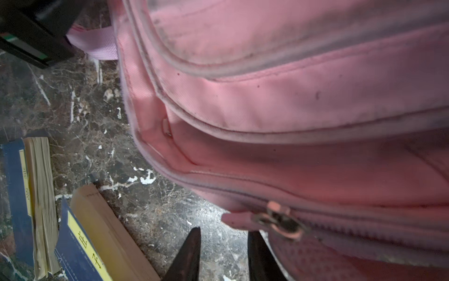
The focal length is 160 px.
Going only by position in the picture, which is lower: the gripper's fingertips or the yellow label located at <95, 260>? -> The yellow label located at <95, 260>
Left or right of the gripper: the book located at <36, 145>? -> Left
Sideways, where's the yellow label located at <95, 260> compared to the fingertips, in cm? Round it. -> Left 14 cm
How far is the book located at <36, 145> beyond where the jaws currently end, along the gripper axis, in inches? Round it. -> 5 in
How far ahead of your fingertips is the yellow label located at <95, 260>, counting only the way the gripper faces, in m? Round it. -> 0.04 m
